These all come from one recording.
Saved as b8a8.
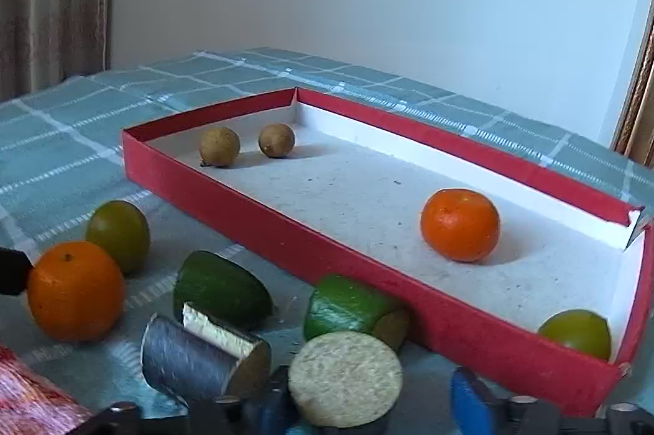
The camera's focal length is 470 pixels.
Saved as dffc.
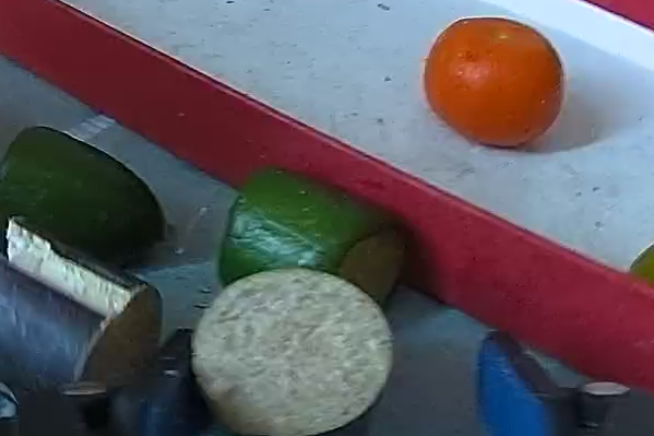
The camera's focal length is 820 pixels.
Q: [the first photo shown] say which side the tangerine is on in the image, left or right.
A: right
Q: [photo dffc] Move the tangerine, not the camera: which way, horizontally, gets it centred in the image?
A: left
